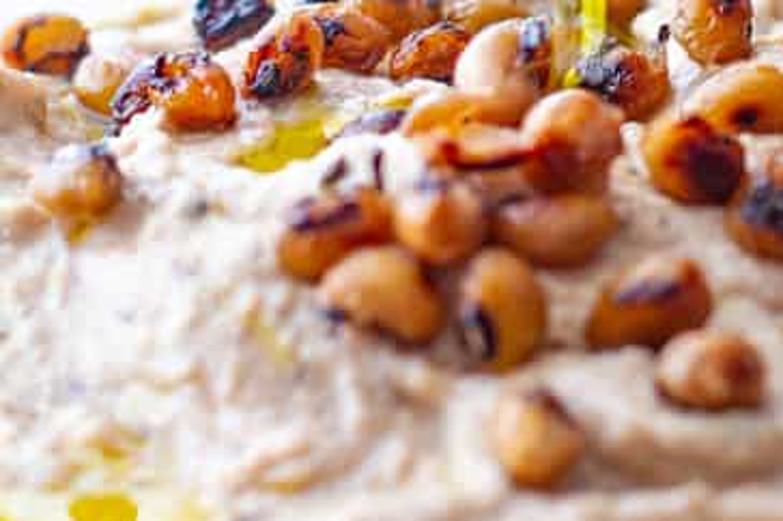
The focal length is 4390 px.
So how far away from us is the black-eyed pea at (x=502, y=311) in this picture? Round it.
36 cm
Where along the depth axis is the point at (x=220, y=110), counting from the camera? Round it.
39 cm
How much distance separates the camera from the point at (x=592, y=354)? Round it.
37 cm
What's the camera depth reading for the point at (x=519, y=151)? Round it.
37 cm
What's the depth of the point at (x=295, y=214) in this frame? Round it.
37 cm
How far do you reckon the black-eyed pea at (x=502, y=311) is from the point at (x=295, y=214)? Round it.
2 cm
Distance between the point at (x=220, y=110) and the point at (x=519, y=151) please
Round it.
4 cm
